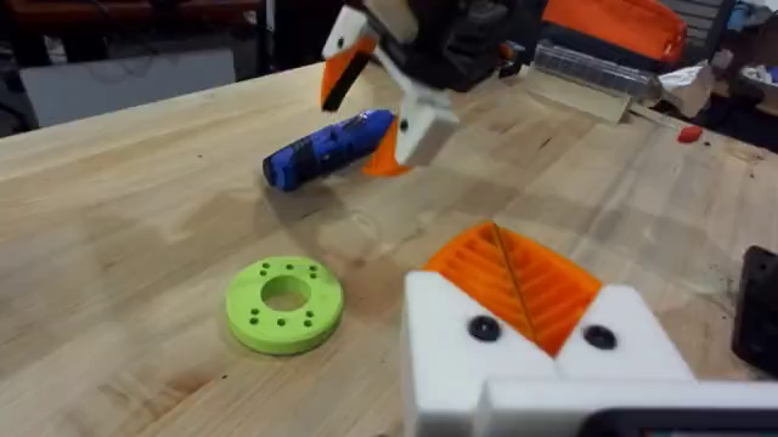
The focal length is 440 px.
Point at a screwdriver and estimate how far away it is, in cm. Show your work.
Location: (328, 148)
Opposite edges: (322, 129), (340, 169)
Size in pixels = sqrt((340 - 322)^2 + (169 - 129)^2) = 44 px
Real size: about 5.0 cm
Distance = focal length * real size / size in pixels = 440 * 5.0 / 44 = 50.0 cm
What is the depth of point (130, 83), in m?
1.410
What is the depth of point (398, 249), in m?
0.431
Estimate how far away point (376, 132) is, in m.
0.562
